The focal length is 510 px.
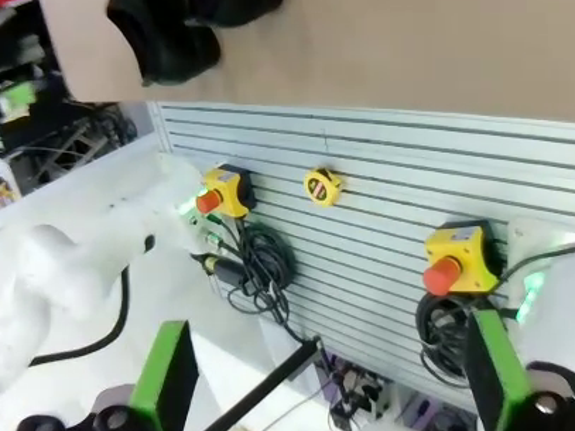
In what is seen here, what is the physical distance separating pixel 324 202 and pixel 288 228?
0.166 metres

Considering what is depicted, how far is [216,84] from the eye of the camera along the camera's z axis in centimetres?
65.2

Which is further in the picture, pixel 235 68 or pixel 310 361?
pixel 310 361

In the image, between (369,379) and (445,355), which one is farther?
(369,379)

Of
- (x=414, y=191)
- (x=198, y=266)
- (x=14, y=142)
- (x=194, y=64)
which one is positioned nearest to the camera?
(x=194, y=64)

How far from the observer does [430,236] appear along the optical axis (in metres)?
0.660

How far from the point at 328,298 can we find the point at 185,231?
0.316 meters

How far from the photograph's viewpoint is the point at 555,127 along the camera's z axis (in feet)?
1.632

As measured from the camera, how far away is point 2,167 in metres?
2.732

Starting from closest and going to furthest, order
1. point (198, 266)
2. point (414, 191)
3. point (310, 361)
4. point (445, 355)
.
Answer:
point (414, 191) → point (445, 355) → point (310, 361) → point (198, 266)

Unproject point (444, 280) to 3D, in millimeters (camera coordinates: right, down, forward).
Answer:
(187, 80, 593)

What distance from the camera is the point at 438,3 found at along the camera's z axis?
1.259 feet

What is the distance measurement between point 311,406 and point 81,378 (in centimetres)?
118.5

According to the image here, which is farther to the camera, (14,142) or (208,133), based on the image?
(14,142)

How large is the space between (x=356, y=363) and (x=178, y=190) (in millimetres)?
507

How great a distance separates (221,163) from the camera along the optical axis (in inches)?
39.70

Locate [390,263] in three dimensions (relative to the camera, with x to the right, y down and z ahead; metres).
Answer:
(0.163, 0.078, 0.804)

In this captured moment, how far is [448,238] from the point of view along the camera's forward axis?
2.058 ft

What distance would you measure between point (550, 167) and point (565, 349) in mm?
204

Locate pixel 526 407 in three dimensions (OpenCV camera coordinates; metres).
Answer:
(0.050, 0.042, 0.096)

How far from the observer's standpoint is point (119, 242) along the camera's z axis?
948 mm

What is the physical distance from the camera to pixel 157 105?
3.558 ft

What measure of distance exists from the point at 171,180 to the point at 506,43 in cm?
79.0
